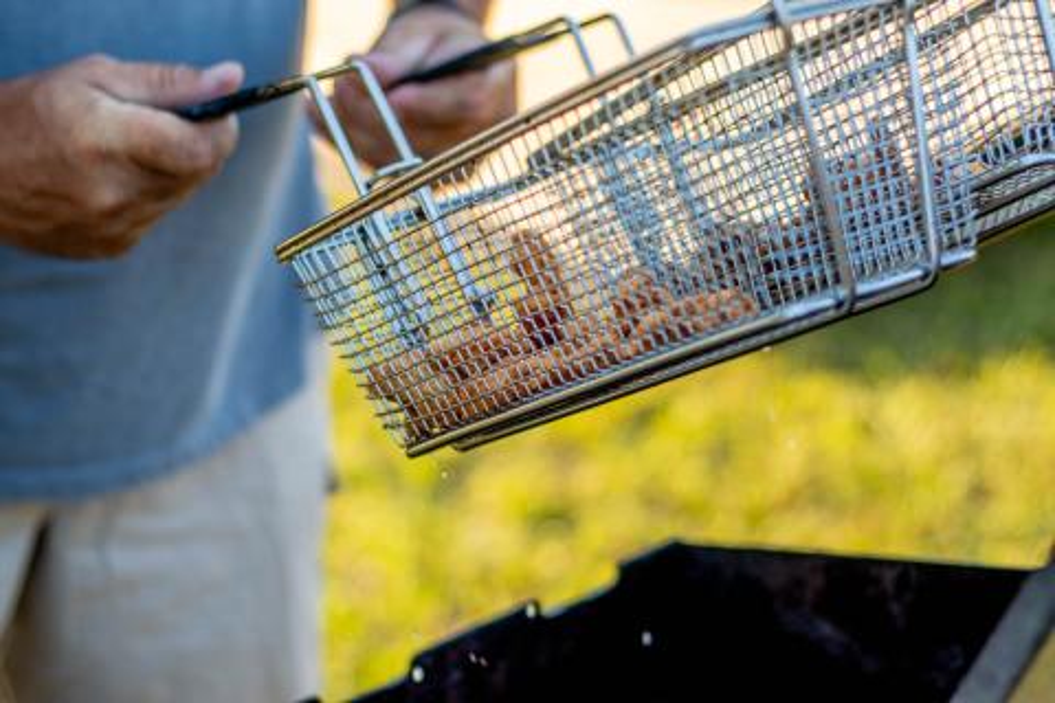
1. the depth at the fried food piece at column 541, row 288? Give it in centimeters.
117.4 cm.
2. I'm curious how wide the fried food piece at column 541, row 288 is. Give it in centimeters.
2.7 cm.
